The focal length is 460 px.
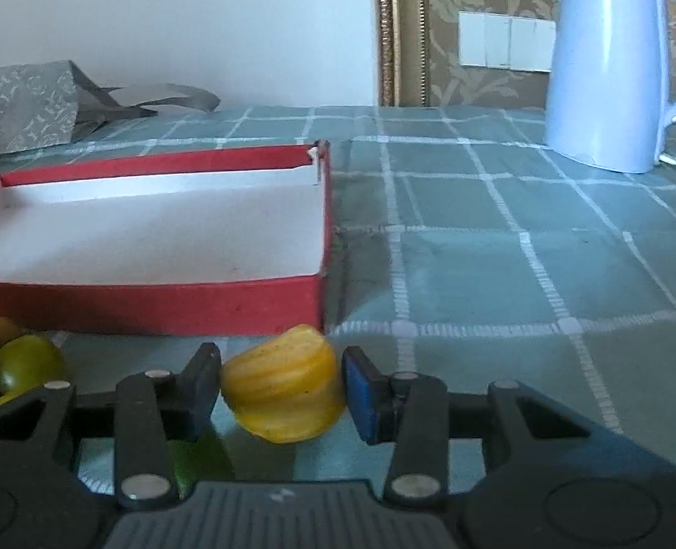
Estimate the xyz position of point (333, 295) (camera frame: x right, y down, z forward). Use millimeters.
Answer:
(-3, 11, 250)

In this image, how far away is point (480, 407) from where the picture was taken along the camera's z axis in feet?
0.296

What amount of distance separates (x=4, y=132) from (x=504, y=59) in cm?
77.1

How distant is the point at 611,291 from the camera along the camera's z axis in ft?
0.811

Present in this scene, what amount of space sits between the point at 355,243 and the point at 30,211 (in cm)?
29.3

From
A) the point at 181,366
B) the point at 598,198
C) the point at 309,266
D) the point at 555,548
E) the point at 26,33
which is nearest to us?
the point at 555,548

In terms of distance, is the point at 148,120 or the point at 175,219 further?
the point at 148,120

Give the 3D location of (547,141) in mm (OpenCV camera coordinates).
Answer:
(249, -149, 484)

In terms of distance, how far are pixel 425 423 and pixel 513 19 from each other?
743 mm

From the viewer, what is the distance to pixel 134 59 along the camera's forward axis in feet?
2.424

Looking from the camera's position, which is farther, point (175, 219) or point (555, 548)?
point (175, 219)

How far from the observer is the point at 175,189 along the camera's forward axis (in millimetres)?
363

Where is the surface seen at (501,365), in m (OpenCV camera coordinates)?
(0.077, 0.043, 0.204)

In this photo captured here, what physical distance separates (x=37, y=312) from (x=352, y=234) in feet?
0.668

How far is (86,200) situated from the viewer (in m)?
0.359

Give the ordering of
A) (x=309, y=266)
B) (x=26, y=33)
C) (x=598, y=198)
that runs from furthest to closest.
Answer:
1. (x=26, y=33)
2. (x=598, y=198)
3. (x=309, y=266)

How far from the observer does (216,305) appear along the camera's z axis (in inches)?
8.11

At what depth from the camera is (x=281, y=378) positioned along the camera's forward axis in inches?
4.93

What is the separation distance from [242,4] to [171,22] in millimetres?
138

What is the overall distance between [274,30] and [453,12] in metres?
0.311

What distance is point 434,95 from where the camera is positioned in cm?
69.5

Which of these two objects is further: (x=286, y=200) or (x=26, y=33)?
(x=26, y=33)

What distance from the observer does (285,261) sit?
275 mm
